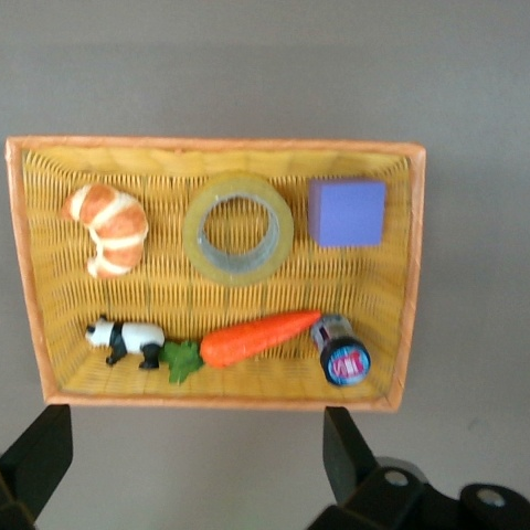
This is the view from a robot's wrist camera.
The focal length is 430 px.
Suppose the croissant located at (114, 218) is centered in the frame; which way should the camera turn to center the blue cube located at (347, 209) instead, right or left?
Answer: right
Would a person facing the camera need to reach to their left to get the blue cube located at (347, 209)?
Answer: yes
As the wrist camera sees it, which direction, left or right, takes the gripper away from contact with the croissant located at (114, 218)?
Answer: right
